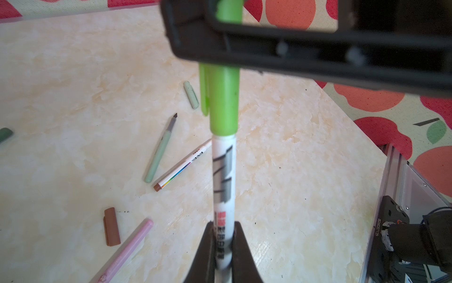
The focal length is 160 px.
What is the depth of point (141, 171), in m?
0.239
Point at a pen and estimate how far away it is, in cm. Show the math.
Location: (162, 145)
Edges: (147, 182), (175, 113)
Apparent size = √((175 - 147)² + (182 - 113)²) = 74 px
Physical size ≈ 12.0 cm
Depth = focal length · physical size / apparent size = 160 · 12.0 / 74 = 25.9 cm
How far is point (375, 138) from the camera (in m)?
0.531
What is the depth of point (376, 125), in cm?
51.3
